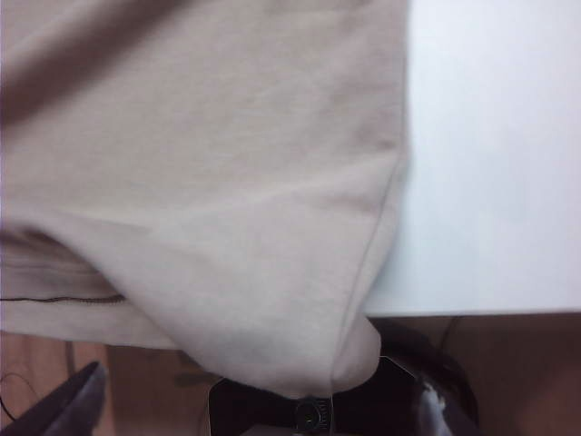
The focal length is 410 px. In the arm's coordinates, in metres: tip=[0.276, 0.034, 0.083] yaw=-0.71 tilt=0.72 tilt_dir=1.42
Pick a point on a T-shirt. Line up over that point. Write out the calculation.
T-shirt: at (228, 201)
Going straight down, the gripper lands at: (280, 363)
Offset right in the picture ~ -0.043 m
Offset up in the picture ~ 0.045 m
Picture right, in the arm's axes = (cos(yaw), sin(yaw)) = (cos(-0.71), sin(-0.71)) = (0.758, -0.652)
Picture up, in the arm's axes = (-sin(yaw), cos(yaw)) = (0.652, 0.758)
Move = offset right * picture right + offset up * picture up = -0.043 * (0.758, -0.652) + 0.045 * (0.652, 0.758) = (-0.003, 0.062) m
New position = tip + move = (0.276, 0.034) + (-0.003, 0.062) = (0.273, 0.096) m
Length of the move = sqrt((-0.003)**2 + 0.062**2) = 0.062 m
Lined up before the move (within 0.02 m)? 0.062 >= 0.02, so no
